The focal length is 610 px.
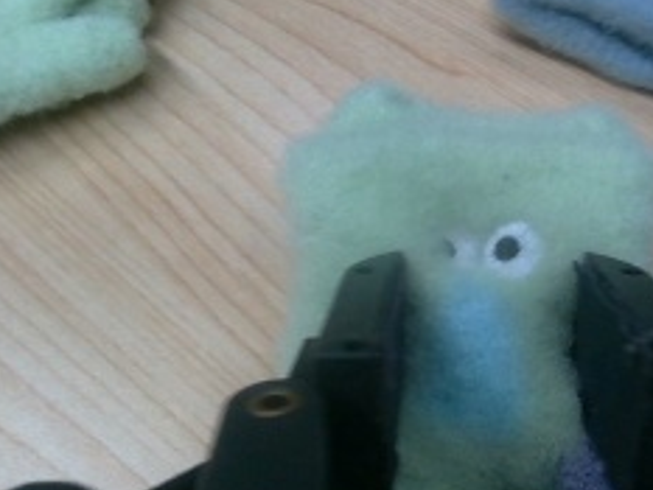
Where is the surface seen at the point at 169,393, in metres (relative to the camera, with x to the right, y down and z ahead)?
(-0.029, 0.028, 0.121)

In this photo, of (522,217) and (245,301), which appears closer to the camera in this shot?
(522,217)

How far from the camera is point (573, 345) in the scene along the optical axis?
0.081 m

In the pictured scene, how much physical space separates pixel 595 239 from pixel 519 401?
28mm

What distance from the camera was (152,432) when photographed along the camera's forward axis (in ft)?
0.384

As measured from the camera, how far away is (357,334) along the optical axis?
7.0 centimetres

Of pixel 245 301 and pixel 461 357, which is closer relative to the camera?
pixel 461 357

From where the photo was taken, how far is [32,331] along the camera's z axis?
0.435ft

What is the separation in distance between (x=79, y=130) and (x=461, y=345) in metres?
0.117

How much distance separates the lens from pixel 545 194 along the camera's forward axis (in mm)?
89

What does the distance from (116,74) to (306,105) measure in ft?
0.142

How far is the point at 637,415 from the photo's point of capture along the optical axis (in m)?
0.062

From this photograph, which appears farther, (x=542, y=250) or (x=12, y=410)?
(x=12, y=410)

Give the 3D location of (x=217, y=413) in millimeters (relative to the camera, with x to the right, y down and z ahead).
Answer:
(-20, 31, 117)

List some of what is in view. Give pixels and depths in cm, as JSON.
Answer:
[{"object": "green mitten", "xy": [469, 225], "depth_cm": 9.1}]

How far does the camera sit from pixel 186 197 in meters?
0.144

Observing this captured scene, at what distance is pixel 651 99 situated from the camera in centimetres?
13.9

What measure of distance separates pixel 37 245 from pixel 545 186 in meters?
0.109
